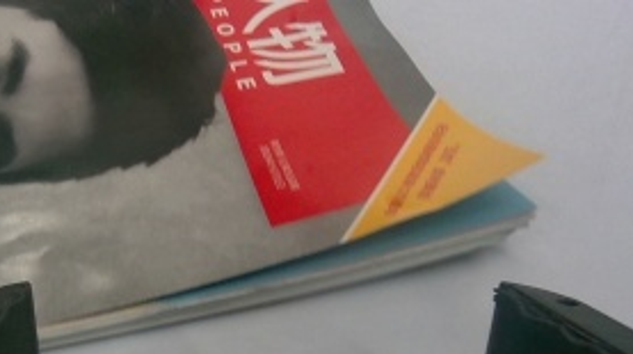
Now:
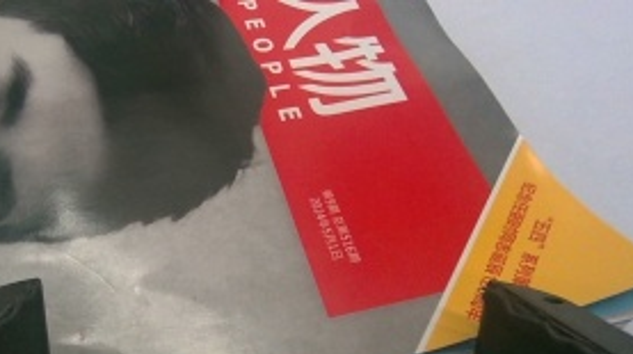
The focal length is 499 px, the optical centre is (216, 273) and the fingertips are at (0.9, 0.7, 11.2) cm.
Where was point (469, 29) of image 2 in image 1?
[400, 16]
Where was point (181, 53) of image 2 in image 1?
[156, 36]
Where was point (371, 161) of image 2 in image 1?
[312, 117]
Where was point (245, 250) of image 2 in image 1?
[205, 185]
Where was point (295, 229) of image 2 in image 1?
[247, 169]
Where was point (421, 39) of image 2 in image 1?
[359, 25]
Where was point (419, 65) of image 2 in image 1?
[355, 44]
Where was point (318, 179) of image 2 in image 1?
[268, 132]
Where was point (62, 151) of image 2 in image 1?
[55, 114]
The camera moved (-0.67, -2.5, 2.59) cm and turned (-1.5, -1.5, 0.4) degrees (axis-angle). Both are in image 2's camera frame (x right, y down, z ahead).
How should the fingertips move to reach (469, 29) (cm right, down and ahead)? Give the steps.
Match in image 1: (400, 16)
Lens distortion: small
With the camera's turn undone = (400, 16) rotated by (1.5, 1.5, -0.4) degrees = (416, -5)
Disparity in x = 416 - 469 = -53 px
Pixels from centre = 416 - 216 = 200 px
Depth = (focal length · move right - pixels from centre · move ahead) / disparity = (499 · (-0.67) - 200 · 2.59) / (-53) = (-334.33 - 518) / (-53) = -852.33 / (-53) = 16.1 cm
Right of the camera ≈ 8.3 cm
Down from the camera ≈ -8.0 cm
Offset = (right, down, depth) - fingertips = (8.3, -8.0, 16.1) - (0.9, 0.7, 11.2) = (7.4, -8.7, 4.9) cm
Between the fingers? no
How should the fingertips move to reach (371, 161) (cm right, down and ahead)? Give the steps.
Match in image 1: (312, 117)
Lens distortion: small
With the camera's turn undone = (312, 117) rotated by (1.5, 1.5, -0.4) degrees = (325, 101)
Disparity in y = 101 - 161 = -60 px
Pixels from centre = 101 - 273 = -172 px
Depth = (focal length · move down - pixels from centre · move ahead) / disparity = (499 · (-2.5) - (-172) · 2.59) / (-60) = (-1247.5 - (-445.48)) / (-60) = -802.02 / (-60) = 13.4 cm
Right of the camera = (x - centre x) · depth / focal length = (371 - 216) · 13.4 / 499 = 4.2 cm
Down from the camera = (y - centre y) · depth / focal length = (161 - 273) · 13.4 / 499 = -3.0 cm
Offset = (right, down, depth) - fingertips = (4.2, -3.0, 13.4) - (0.9, 0.7, 11.2) = (3.3, -3.7, 2.2) cm
Between the fingers? no
